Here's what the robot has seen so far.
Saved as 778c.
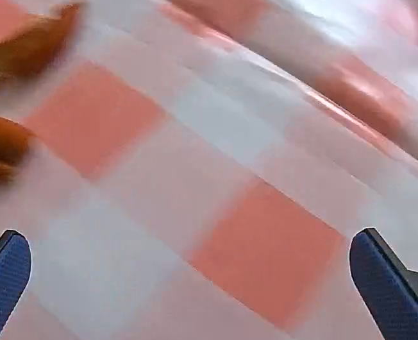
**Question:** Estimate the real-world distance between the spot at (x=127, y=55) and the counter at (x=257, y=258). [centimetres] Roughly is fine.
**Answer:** 14

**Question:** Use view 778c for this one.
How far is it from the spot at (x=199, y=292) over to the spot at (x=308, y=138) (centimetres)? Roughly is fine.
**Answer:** 10

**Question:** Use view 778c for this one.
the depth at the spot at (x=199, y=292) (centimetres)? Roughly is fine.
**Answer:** 17

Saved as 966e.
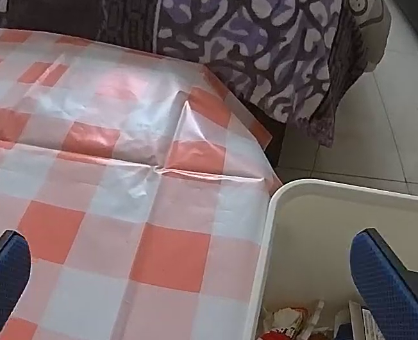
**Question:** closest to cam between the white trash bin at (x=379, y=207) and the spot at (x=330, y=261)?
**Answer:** white trash bin at (x=379, y=207)

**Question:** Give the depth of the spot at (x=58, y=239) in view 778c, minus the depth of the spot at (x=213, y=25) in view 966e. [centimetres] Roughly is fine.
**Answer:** -37

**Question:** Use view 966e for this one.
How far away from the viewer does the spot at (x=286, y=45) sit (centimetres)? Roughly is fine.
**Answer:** 52

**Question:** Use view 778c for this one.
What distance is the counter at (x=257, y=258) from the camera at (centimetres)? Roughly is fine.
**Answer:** 18

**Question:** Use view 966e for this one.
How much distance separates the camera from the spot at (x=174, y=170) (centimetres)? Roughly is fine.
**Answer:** 38

